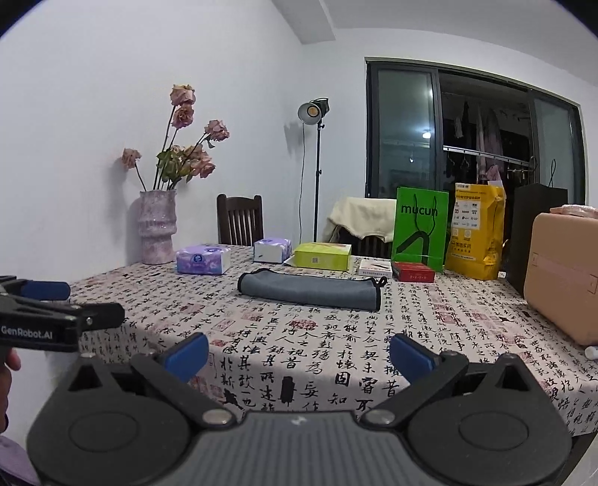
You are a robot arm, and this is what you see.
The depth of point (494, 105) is 265 cm.
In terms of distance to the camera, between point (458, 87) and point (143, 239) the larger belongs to point (458, 87).
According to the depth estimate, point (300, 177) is 240 cm from the camera.
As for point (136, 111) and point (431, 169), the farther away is point (431, 169).
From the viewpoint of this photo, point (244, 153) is 150 cm away.
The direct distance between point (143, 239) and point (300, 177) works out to 181 cm.
